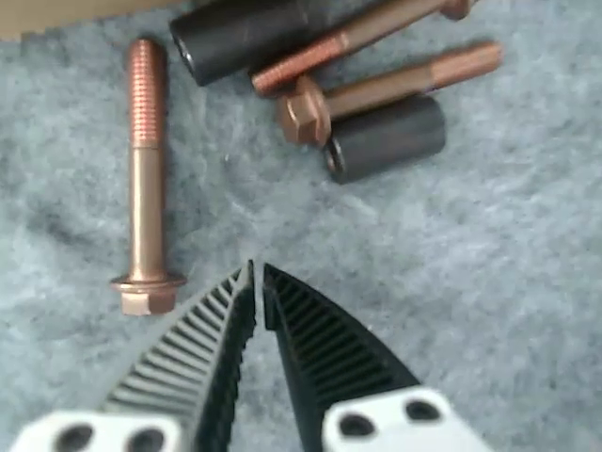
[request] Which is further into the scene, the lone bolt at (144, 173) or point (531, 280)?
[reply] Point (531, 280)
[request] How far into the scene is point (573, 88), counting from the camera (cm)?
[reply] 12.7 centimetres
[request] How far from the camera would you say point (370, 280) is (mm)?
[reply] 129 millimetres
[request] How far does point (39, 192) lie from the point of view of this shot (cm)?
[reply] 11.7 centimetres
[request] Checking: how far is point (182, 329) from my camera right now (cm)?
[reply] 9.7 centimetres
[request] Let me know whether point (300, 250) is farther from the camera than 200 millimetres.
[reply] No
